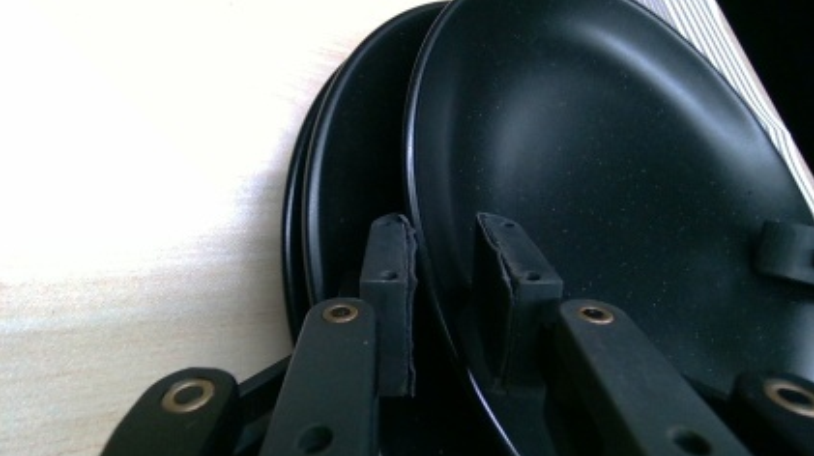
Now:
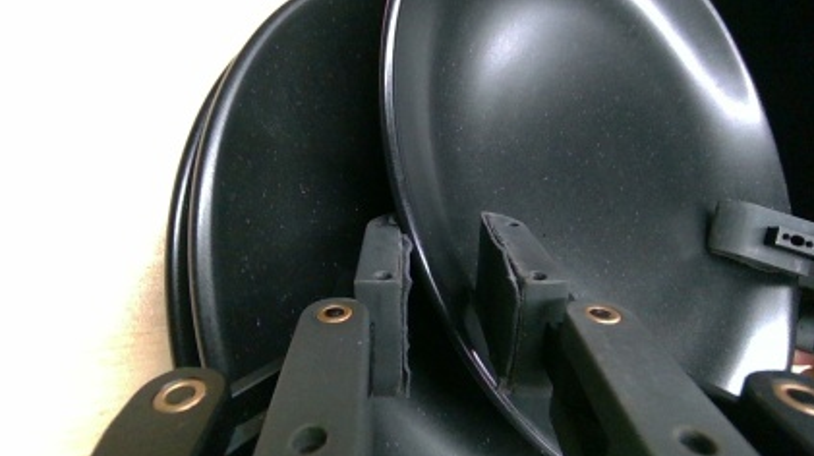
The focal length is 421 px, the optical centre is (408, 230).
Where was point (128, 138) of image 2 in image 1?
[241, 156]
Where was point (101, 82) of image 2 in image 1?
[219, 111]
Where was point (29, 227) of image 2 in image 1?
[176, 229]
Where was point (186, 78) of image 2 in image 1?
[281, 103]
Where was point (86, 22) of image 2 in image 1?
[207, 62]
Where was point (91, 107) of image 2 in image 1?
[213, 132]
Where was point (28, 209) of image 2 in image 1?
[174, 215]
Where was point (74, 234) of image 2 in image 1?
[206, 235]
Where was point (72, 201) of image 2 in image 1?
[204, 209]
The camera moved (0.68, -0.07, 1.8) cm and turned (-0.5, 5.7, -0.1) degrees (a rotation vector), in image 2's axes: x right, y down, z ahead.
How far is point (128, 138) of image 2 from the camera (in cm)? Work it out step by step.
In image 1: (241, 156)
Lens distortion: small
Without the rotation = (241, 156) rotated by (0.5, -5.7, 0.1) degrees = (190, 148)
Disparity in x = 190 - 128 = 62 px
Pixels from centre = 190 - 408 = -218 px
Depth = (focal length * move right - pixels from centre * move ahead) / disparity = (421 * 0.68 - (-218) * 1.8) / 62 = (286.28 - (-392.4)) / 62 = 678.68 / 62 = 10.9 cm
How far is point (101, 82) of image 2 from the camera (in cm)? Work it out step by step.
In image 1: (219, 111)
Lens distortion: small
Without the rotation = (219, 111) rotated by (0.5, -5.7, 0.1) degrees = (166, 100)
Disparity in x = 166 - 101 = 65 px
Pixels from centre = 166 - 408 = -242 px
Depth = (focal length * move right - pixels from centre * move ahead) / disparity = (421 * 0.68 - (-242) * 1.8) / 65 = (286.28 - (-435.6)) / 65 = 721.88 / 65 = 11.1 cm
